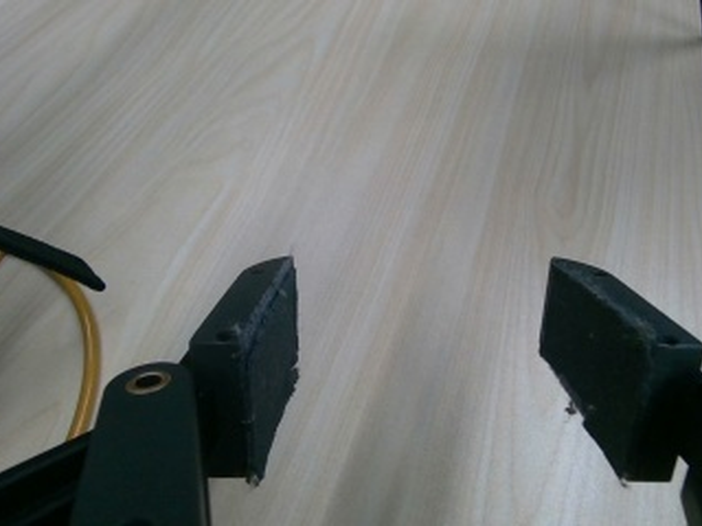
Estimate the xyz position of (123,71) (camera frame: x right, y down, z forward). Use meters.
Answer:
(-0.132, -0.112, 0.285)

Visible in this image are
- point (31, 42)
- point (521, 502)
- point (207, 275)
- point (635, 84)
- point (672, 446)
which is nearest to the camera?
point (672, 446)

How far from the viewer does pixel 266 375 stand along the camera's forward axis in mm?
80

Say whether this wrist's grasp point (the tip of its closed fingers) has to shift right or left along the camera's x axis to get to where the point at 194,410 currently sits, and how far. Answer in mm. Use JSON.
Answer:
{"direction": "left", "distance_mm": 37}

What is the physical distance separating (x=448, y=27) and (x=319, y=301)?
212mm

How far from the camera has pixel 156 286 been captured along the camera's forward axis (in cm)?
20.5

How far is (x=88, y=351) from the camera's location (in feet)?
0.614

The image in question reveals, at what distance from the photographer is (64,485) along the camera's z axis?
6.4 cm

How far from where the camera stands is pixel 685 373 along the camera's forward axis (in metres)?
0.067

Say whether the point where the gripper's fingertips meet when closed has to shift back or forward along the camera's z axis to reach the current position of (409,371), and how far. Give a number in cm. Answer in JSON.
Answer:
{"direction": "forward", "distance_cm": 6.8}

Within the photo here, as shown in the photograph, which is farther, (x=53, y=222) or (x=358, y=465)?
(x=53, y=222)

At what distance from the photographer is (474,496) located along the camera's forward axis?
156mm

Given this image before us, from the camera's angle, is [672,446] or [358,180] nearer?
[672,446]

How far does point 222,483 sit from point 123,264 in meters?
0.104

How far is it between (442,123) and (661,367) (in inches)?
8.13

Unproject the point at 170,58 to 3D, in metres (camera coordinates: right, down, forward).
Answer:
(-0.108, -0.123, 0.292)

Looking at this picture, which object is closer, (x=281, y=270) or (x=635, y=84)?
(x=281, y=270)

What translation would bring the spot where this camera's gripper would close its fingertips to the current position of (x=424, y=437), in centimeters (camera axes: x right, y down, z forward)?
(1.0, 5.4, 5.4)

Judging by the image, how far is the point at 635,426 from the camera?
0.072m

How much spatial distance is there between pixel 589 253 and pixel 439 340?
0.268 ft

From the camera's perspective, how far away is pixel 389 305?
19.6 centimetres

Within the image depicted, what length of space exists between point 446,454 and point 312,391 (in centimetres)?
5.3

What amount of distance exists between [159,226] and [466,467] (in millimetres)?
165

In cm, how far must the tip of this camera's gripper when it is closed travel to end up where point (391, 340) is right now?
7.8

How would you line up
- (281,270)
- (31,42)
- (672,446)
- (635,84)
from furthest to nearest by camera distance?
(31,42), (635,84), (281,270), (672,446)

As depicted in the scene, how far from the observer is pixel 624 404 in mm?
74

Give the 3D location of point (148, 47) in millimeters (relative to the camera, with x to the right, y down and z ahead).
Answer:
(-123, -132, 298)
